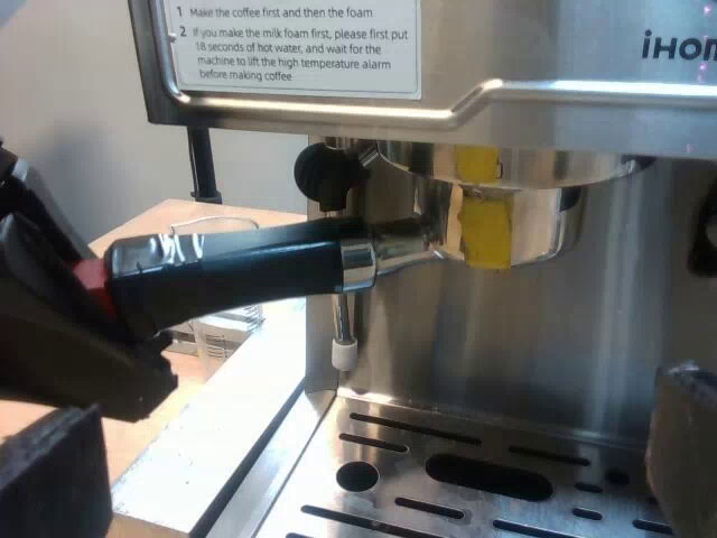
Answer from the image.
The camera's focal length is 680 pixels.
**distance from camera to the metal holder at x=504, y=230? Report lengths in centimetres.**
In camera coordinates, the metal holder at x=504, y=230 has a depth of 22 centimetres.

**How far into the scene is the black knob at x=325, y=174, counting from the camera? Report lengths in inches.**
The range from the camera to the black knob at x=325, y=174 is 12 inches.

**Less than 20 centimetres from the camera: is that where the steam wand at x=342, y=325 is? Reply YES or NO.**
NO

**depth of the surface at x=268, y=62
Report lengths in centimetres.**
The estimated depth of the surface at x=268, y=62 from the camera is 18 centimetres.

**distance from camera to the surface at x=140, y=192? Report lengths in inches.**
Looking through the camera, the surface at x=140, y=192 is about 58 inches away.

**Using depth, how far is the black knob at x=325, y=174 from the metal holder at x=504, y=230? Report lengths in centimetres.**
The black knob at x=325, y=174 and the metal holder at x=504, y=230 are 10 centimetres apart.

